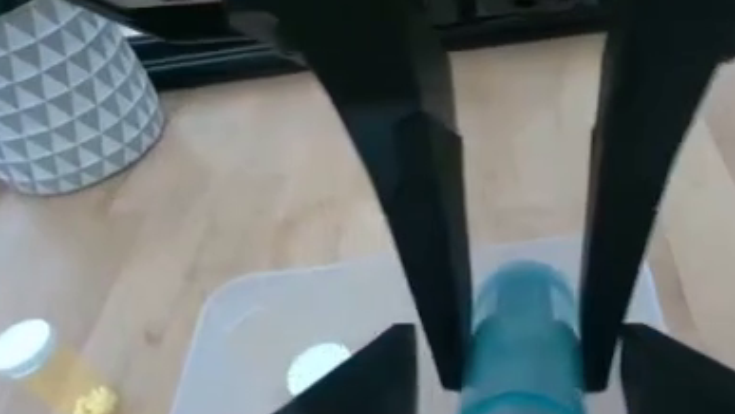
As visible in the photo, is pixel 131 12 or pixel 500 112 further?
pixel 500 112

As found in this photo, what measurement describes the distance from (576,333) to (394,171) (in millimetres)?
46

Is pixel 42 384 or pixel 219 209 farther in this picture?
pixel 219 209

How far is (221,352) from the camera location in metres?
0.268

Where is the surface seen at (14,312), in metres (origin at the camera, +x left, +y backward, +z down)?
(0.211, -0.404, 0.065)

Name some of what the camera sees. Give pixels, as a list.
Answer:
- clear bin (225, 373)
- white cap (320, 367)

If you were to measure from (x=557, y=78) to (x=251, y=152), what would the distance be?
0.759ft

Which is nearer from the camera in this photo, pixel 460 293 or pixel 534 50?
pixel 460 293

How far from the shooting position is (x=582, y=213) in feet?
1.123

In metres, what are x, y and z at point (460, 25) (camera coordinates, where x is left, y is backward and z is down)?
(-0.076, -0.498, -0.145)

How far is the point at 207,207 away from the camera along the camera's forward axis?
43.4 centimetres

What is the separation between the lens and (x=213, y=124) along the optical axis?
51.1 centimetres

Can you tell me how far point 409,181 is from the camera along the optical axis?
0.108 metres

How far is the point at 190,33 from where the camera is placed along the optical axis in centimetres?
16.3

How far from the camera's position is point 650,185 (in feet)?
0.316

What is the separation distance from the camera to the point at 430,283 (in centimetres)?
11.1

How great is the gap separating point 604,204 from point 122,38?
461 mm

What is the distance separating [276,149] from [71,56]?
140 mm
